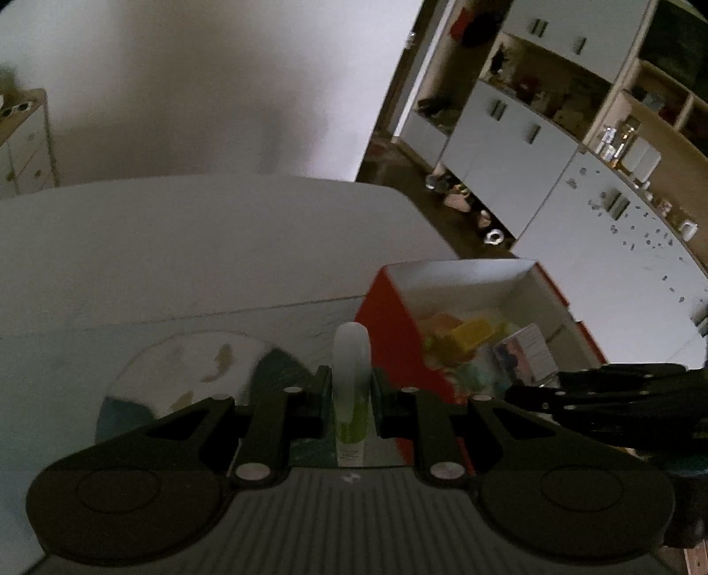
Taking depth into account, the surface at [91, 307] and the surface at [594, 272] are 81.6 in apart.
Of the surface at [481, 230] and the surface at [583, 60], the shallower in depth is the surface at [583, 60].
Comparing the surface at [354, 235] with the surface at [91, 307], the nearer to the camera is the surface at [91, 307].
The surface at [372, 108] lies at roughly 46.4 in from the camera.
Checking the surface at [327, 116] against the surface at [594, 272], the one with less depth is the surface at [327, 116].
